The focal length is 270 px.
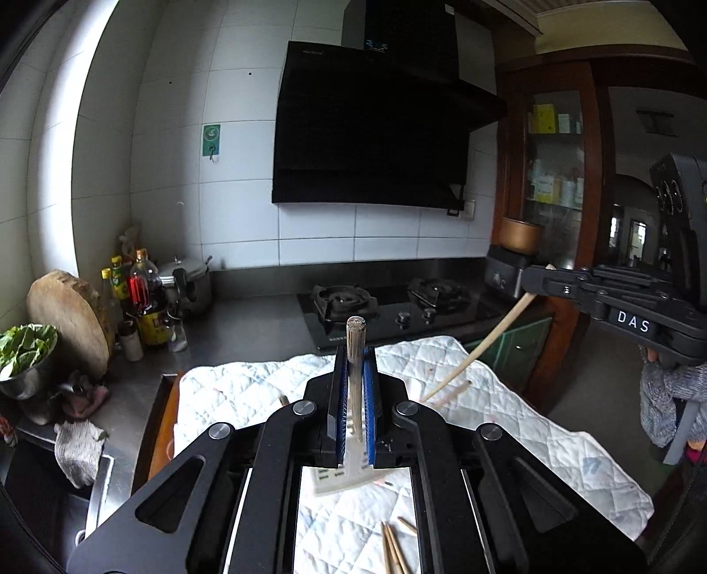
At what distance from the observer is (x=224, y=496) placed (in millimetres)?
49

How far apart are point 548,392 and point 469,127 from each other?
4.630ft

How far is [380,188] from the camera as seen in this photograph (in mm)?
1083

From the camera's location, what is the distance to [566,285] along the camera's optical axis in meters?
0.14

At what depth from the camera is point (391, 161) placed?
3.413 feet

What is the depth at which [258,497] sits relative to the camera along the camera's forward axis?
46mm

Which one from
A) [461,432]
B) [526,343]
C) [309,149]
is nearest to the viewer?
[461,432]

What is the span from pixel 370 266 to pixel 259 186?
1.961ft

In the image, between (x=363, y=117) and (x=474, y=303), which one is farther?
(x=474, y=303)

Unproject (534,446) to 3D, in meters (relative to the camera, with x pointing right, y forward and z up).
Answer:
(0.341, 0.369, -0.309)

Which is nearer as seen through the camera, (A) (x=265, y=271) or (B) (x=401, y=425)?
(B) (x=401, y=425)

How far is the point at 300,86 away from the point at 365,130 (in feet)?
1.04

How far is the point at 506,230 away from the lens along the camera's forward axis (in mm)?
1097

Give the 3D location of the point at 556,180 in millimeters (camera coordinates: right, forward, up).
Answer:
(1023, 1044, 539)

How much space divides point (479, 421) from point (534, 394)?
1093 mm

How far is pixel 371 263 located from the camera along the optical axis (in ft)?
4.04

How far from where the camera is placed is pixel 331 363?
65.1 centimetres

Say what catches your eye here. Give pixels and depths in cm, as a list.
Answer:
- quilt [530, 424]: 42.8 cm
- white caddy [342, 476]: 31.1 cm
